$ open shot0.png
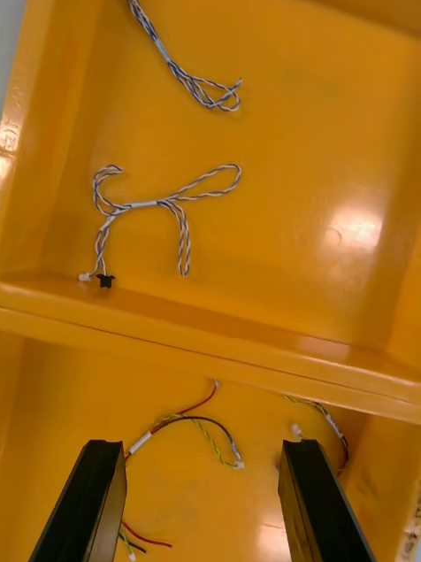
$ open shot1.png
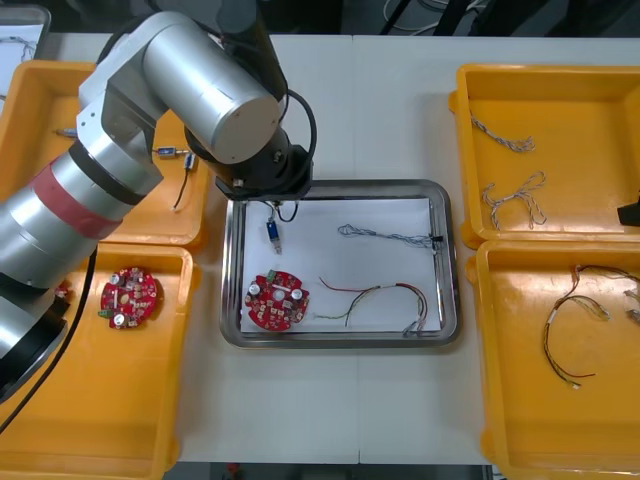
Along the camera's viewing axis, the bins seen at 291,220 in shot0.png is 29.3 centimeters out.
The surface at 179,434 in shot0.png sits 29.6 centimeters from the camera.
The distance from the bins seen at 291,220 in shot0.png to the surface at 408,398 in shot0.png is 15.8 centimeters.
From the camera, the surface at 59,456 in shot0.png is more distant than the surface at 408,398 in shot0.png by 4.1 centimeters.
